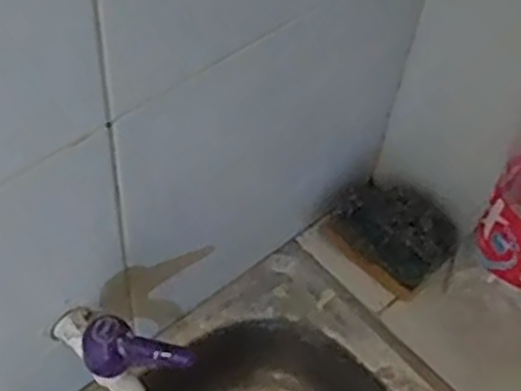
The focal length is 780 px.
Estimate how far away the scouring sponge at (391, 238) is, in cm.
73.5
